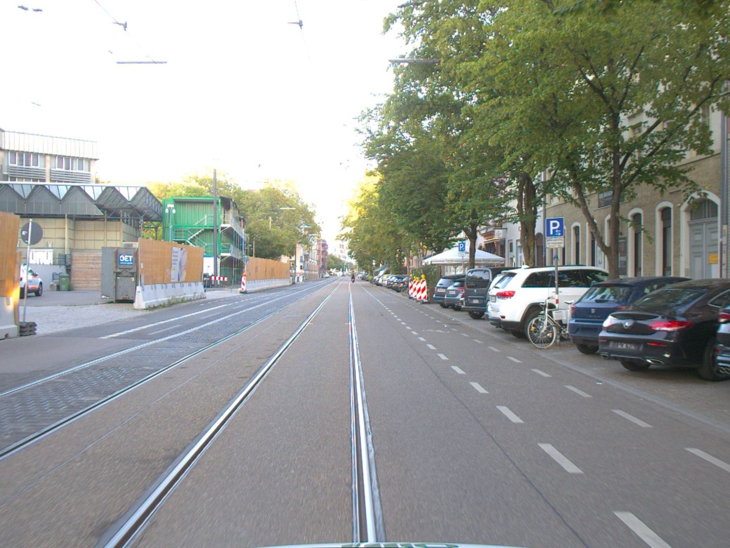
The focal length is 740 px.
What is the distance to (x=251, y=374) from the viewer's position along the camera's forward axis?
1123 centimetres

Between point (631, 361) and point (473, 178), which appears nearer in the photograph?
point (631, 361)

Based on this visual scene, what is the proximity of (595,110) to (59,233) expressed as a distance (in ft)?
207

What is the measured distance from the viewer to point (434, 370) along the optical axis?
1200 cm

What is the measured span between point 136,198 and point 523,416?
64748 millimetres

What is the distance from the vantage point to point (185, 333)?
63.5 feet

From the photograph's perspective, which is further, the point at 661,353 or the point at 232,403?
the point at 661,353

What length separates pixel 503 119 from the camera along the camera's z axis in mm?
18104

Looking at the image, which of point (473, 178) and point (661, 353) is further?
point (473, 178)

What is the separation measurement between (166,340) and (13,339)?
15.1 feet

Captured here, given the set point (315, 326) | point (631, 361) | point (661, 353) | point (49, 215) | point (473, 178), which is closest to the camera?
point (661, 353)

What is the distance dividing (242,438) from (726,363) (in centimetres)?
662

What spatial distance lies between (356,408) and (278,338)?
367 inches

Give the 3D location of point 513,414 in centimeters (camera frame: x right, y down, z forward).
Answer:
(165, 149, 822)

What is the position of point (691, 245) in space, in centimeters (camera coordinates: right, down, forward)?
(1037, -86, 2345)

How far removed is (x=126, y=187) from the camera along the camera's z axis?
66.7 metres

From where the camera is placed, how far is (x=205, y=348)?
15278mm

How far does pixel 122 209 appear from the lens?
7087 centimetres

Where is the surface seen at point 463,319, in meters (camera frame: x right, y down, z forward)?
(3.52, 1.56, 26.35)

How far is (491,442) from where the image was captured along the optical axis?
22.5ft

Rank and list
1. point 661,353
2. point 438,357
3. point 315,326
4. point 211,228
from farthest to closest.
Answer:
point 211,228, point 315,326, point 438,357, point 661,353

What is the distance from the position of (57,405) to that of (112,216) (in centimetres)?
6608

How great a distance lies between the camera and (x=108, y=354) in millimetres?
14001
